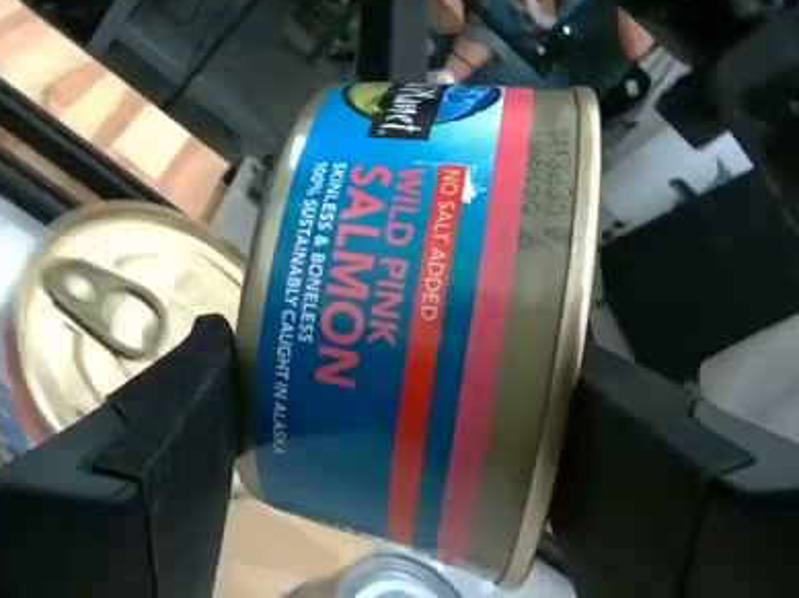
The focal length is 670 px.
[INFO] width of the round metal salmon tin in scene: 0.043 meters
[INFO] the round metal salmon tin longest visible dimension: 0.065 meters
